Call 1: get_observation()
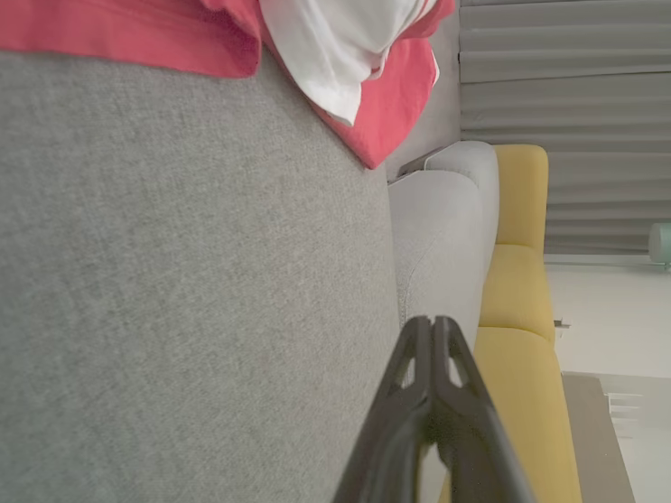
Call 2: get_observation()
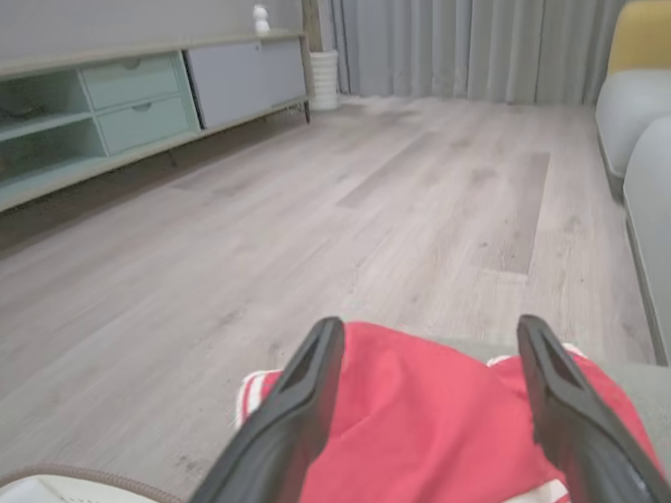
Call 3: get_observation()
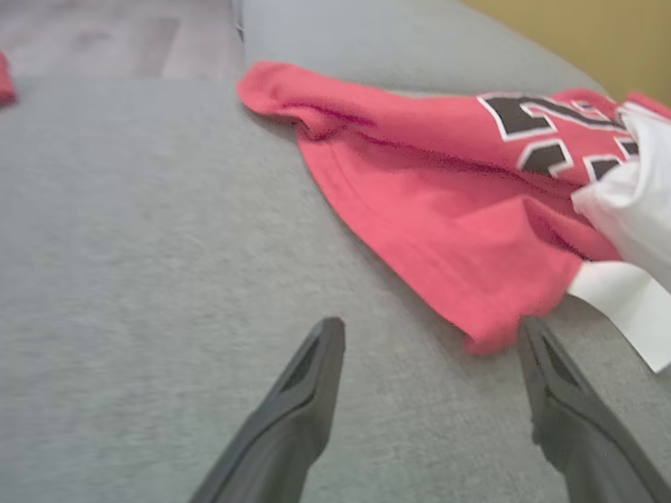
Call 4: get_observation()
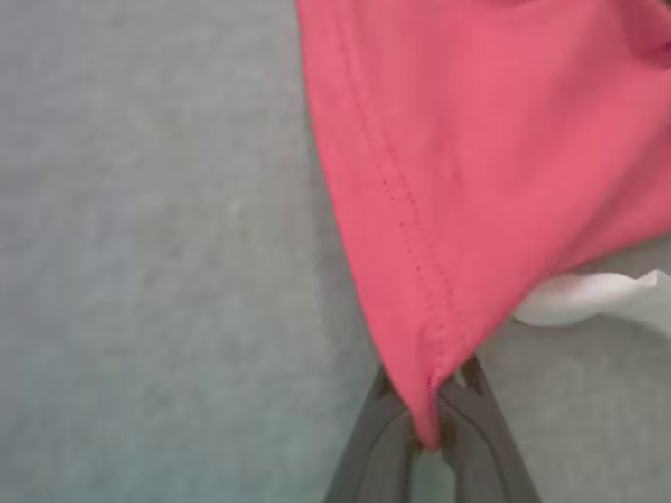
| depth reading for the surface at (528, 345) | 4.3 in |
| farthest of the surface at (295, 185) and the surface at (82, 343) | the surface at (295, 185) |
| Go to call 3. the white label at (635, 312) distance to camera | 6.5 in |
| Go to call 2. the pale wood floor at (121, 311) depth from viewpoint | 46.5 in |
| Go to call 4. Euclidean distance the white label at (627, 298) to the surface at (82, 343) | 4.9 in |
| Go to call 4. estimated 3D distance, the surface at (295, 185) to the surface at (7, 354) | 2.7 in |
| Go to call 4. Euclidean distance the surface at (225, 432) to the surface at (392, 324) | 1.6 in |
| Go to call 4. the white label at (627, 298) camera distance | 4.0 in |
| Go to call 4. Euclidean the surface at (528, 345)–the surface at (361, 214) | 2.2 in |
